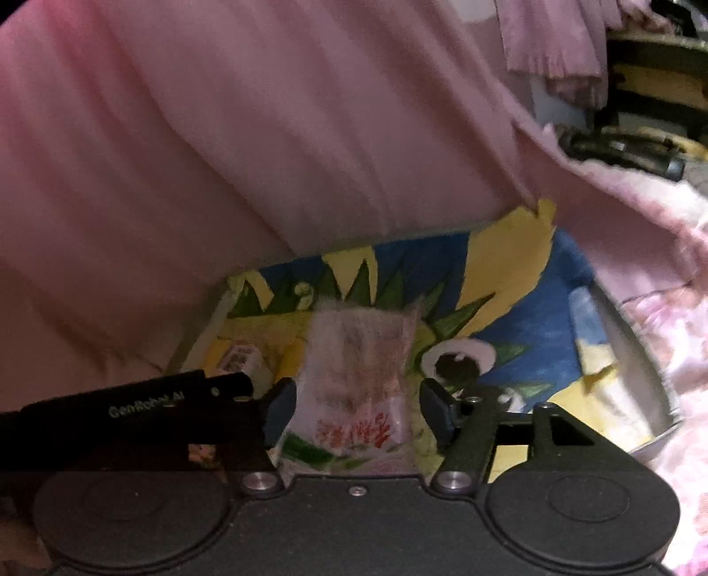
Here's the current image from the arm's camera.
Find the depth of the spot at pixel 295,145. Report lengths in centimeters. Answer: 26.9cm
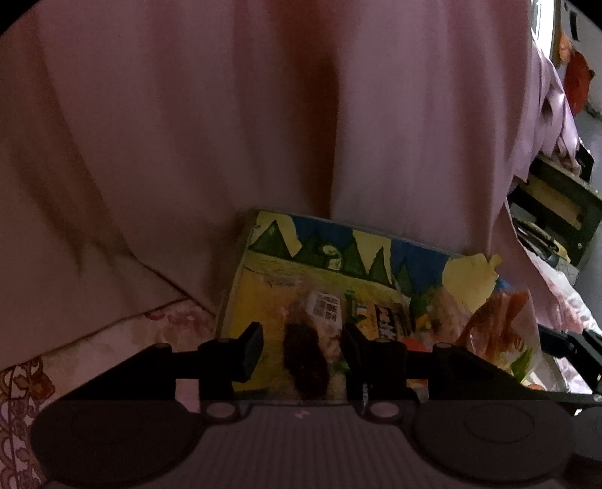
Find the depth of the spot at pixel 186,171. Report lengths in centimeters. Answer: 22.7cm
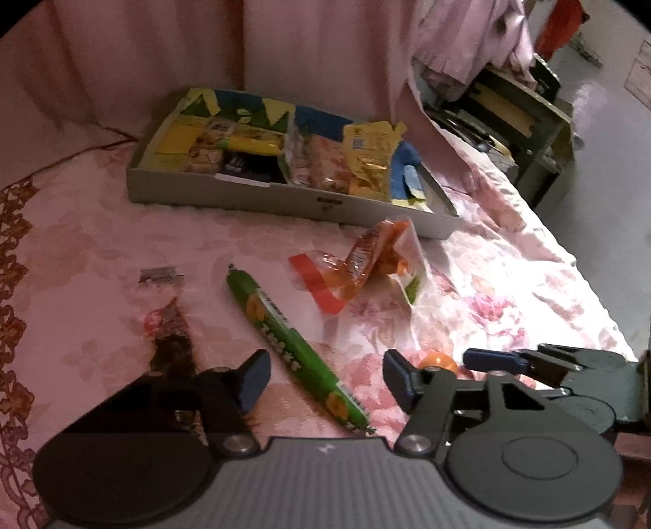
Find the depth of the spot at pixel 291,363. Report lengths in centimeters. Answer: 18.5cm
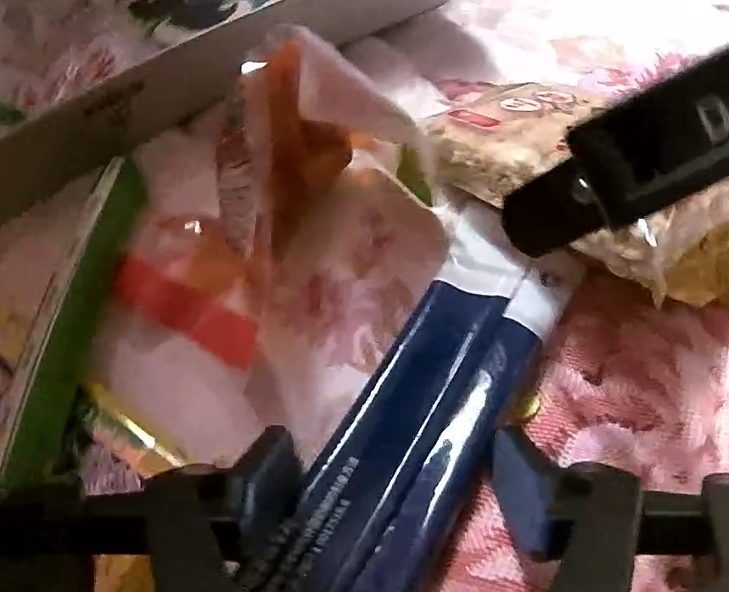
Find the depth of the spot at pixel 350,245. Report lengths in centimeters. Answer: 20.3cm
